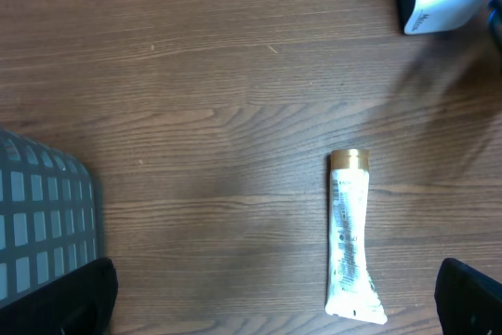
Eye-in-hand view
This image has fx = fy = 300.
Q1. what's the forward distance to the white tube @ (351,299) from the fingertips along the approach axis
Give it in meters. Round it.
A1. Around 0.19 meters to go.

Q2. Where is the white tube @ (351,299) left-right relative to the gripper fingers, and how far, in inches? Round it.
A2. Something like 4 inches right.

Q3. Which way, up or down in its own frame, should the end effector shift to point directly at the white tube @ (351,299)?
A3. Move down.

